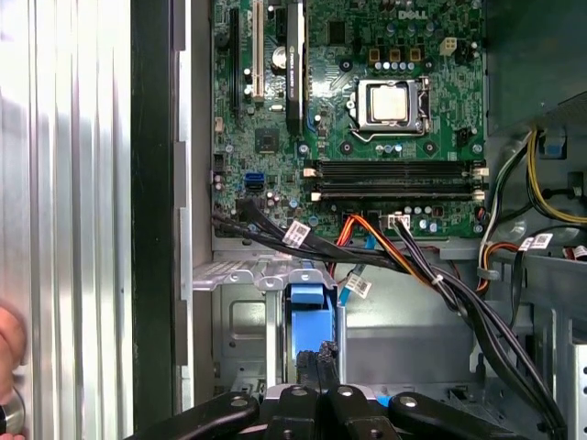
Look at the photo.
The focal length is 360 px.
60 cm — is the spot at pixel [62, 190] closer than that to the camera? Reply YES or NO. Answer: YES
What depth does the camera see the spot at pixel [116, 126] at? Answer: About 34 cm from the camera.
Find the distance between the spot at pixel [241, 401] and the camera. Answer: Roughly 11 cm from the viewpoint.
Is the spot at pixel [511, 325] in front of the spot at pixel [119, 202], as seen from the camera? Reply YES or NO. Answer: YES
